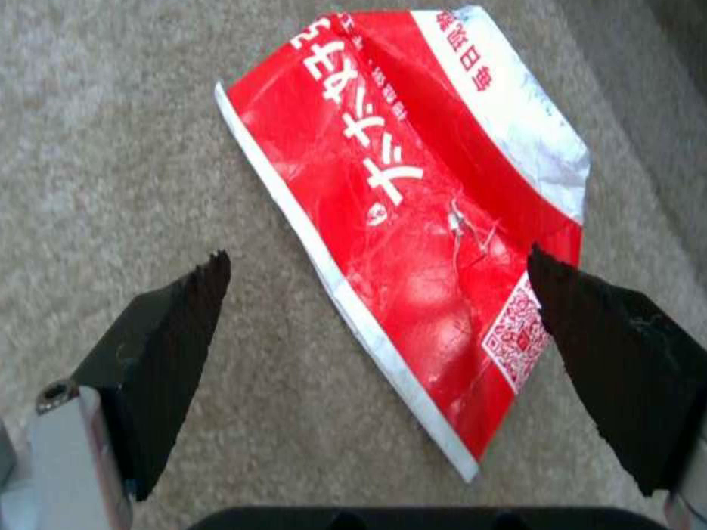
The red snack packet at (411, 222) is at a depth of 6.3 inches.
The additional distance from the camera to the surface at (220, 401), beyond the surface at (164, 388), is 2.0 inches.
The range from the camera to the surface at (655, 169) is 10.5 inches.
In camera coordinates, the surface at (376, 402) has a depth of 6.0 inches.
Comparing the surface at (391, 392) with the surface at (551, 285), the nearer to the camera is the surface at (551, 285).
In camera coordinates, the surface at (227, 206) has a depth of 6.3 inches.
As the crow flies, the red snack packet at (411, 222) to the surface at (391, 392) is 2.2 inches.
